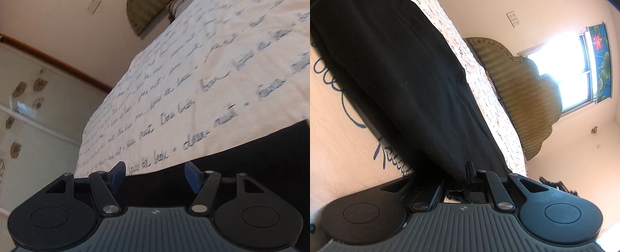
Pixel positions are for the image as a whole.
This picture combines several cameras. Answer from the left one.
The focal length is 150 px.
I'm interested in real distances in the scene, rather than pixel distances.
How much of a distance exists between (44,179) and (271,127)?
1240 millimetres

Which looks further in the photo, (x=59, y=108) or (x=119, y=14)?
(x=59, y=108)

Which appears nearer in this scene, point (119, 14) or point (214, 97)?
point (214, 97)

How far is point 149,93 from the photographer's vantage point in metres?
0.382

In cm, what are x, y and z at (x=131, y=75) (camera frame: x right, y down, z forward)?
(-9.9, -20.8, 59.1)

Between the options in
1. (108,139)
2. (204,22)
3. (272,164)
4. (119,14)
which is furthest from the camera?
(119,14)

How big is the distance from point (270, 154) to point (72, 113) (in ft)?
4.879

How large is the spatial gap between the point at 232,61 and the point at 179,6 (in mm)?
800

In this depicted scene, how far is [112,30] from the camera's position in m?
1.144

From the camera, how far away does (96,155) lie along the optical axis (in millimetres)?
537

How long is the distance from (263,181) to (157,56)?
45.1 cm

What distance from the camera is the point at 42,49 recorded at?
1.191 meters

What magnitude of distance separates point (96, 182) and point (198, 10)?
0.517 meters

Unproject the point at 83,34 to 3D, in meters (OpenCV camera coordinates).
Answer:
(-0.690, -0.895, 1.145)

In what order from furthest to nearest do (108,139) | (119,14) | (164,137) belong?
(119,14)
(108,139)
(164,137)

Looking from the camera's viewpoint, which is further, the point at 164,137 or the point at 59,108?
the point at 59,108

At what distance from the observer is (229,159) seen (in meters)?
0.148

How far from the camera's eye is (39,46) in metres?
1.152

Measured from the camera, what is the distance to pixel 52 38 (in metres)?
1.120

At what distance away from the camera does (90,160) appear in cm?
58.7

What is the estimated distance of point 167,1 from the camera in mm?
899

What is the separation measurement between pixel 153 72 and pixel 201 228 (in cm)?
42.5

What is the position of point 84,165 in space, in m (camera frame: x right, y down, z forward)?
(-0.331, 0.181, 0.637)
